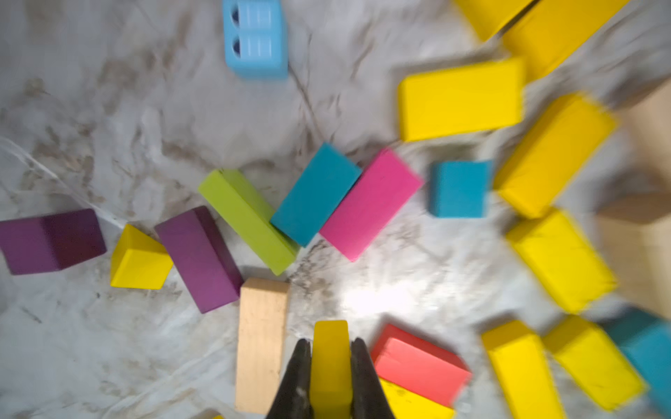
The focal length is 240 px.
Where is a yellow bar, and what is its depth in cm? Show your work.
Location: (513, 345)
Endpoints: (501, 385), (547, 366)
Span in the image = √((547 - 501)² + (385 - 366)²) = 50 px
True span ≈ 3.1 cm
Distance = focal length × true span / span in the image = 240 × 3.1 / 50 = 14.9 cm
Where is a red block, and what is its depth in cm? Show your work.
Location: (418, 365)
Endpoints: (374, 345), (462, 387)
Span in the image = √((462 - 374)² + (387 - 345)²) = 98 px
True span ≈ 6.3 cm
Distance = focal length × true span / span in the image = 240 × 6.3 / 98 = 15.4 cm
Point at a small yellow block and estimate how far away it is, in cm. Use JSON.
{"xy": [141, 259], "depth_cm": 14.4}
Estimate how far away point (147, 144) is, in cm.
14.4
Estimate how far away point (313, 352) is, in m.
0.09
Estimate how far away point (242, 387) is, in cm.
16.1
